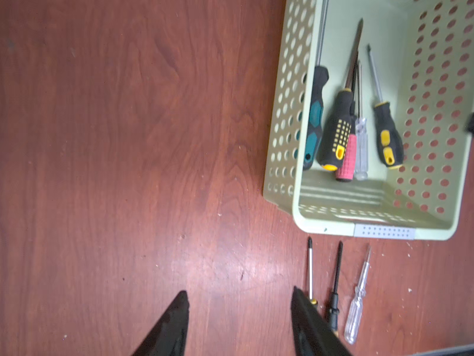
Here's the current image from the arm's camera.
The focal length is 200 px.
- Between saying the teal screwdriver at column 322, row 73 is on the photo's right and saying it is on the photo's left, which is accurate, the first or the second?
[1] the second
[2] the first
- 2
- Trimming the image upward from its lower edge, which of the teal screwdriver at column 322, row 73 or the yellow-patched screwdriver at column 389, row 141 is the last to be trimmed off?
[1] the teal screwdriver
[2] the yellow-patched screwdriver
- 1
